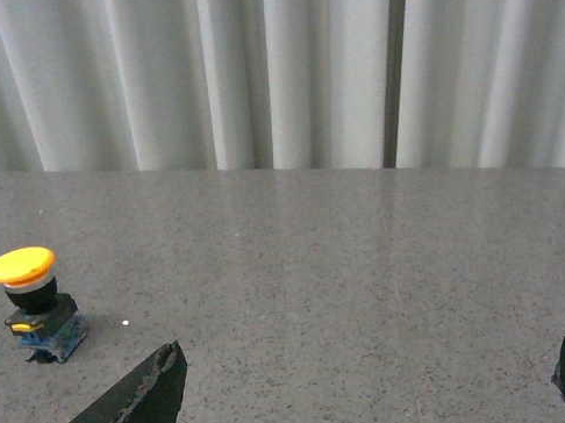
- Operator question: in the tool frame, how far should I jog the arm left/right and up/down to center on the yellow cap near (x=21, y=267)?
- 0.199 metres to the left, then 0.087 metres down.
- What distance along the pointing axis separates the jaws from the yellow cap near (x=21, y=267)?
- 0.172 metres.
